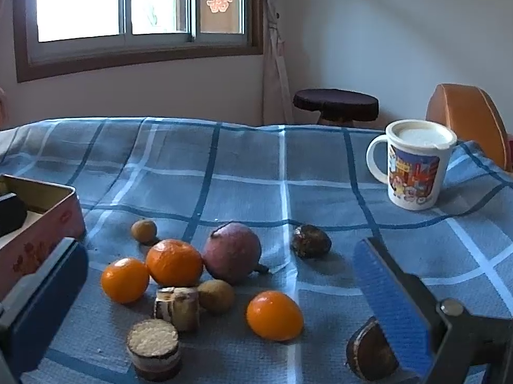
width check, the reddish-purple round fruit at 232,252 vs 0.03 metres: is it wider
Yes.
How far back from the lens is the reddish-purple round fruit at 232,252?
~0.240 metres.
Which one is more distant from the lens: the dark wrinkled fruit at 310,242 or the small brown fruit at 217,296?
The dark wrinkled fruit.
